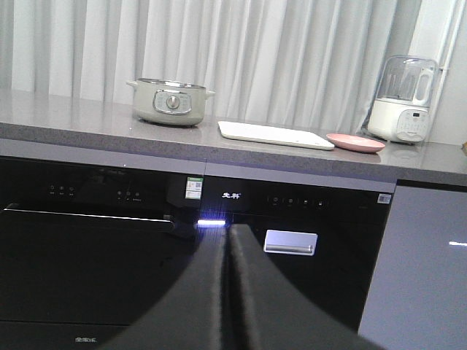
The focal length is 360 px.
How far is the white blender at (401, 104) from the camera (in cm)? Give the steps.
Actual span ~ 35.4 cm
Opposite edges: (396, 141), (409, 56)
Span in the image = sqrt((409 - 396)**2 + (141 - 56)**2) = 86 px
Depth = focal length * actual span / span in the image = 360 * 35.4 / 86 = 148.2 cm
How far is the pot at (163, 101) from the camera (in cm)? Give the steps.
Actual span ~ 23.2 cm
Opposite edges: (134, 97), (204, 107)
Span in the image = sqrt((204 - 134)**2 + (107 - 97)**2) = 71 px
Depth = focal length * actual span / span in the image = 360 * 23.2 / 71 = 117.6 cm
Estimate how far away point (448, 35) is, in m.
1.617
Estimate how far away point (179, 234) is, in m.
1.064
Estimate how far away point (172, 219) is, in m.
1.047
